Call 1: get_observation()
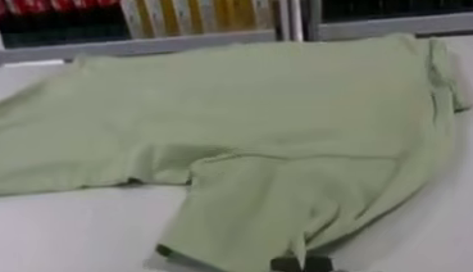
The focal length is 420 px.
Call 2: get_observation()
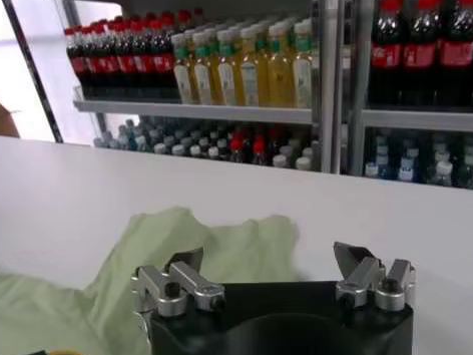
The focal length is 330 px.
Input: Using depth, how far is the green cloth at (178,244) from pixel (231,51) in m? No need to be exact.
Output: Around 0.71 m
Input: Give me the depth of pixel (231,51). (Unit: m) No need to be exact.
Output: Around 0.87 m
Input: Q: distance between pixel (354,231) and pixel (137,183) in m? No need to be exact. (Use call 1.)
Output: Around 0.21 m
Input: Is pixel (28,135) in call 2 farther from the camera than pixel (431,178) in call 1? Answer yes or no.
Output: Yes
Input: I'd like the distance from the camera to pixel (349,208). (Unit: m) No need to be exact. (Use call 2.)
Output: Around 0.31 m
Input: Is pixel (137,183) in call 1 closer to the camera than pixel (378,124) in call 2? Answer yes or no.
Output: Yes
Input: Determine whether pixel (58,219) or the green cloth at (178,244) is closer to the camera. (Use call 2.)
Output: The green cloth at (178,244)
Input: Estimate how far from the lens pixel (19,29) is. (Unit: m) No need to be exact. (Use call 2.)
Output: Around 1.04 m
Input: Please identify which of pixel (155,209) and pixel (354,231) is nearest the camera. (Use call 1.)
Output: Pixel (354,231)
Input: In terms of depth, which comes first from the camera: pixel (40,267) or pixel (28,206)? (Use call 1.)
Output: Pixel (40,267)
